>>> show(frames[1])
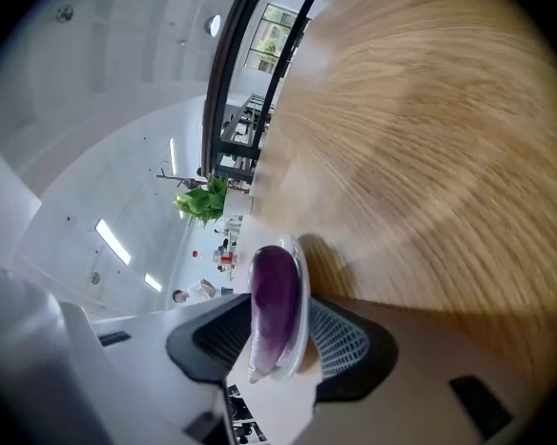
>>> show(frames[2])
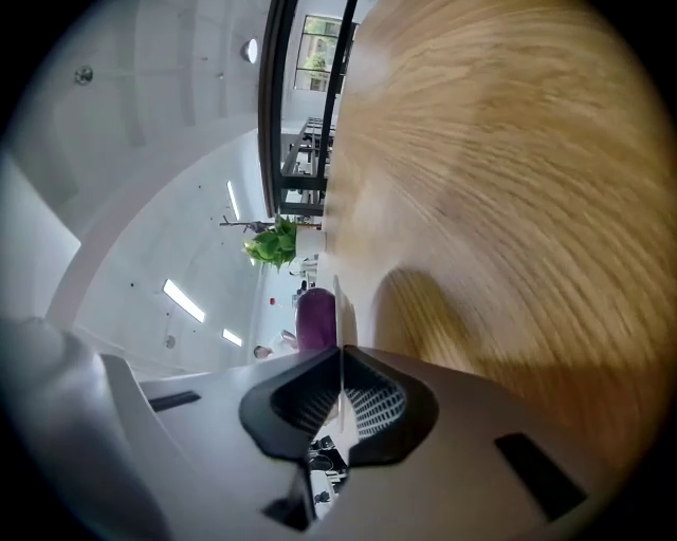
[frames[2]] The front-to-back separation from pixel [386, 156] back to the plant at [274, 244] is 0.317 meters.
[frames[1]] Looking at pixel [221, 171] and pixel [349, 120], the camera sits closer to pixel [349, 120].
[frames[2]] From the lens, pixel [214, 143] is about 1.513 meters away.
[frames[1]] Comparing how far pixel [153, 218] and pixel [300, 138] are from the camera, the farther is pixel [153, 218].
